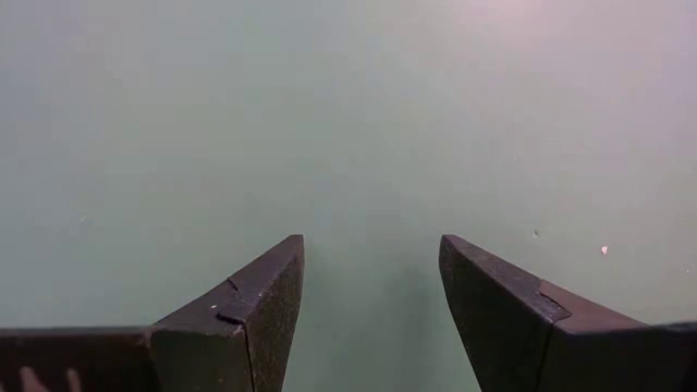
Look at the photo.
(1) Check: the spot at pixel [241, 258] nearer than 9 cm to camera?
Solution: no
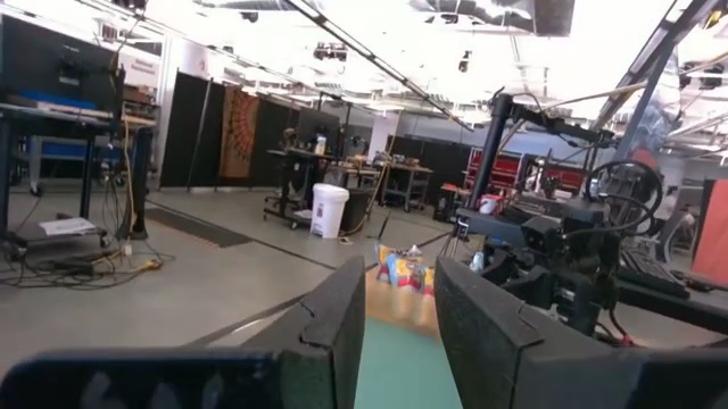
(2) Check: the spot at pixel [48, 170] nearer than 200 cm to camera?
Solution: no
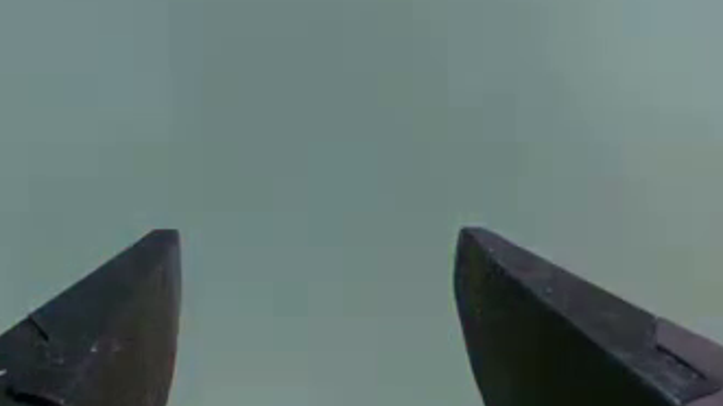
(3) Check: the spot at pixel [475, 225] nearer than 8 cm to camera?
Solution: no
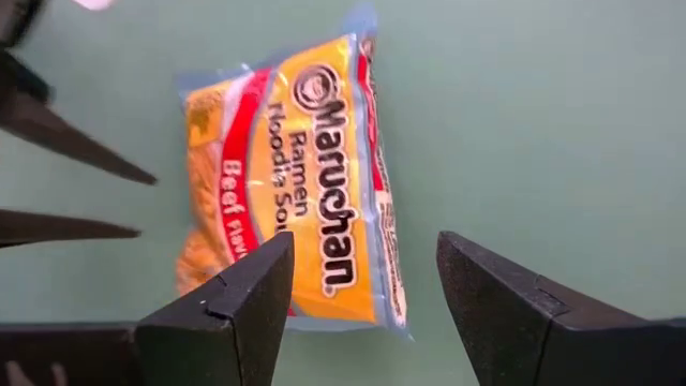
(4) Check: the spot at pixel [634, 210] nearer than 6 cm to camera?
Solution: no
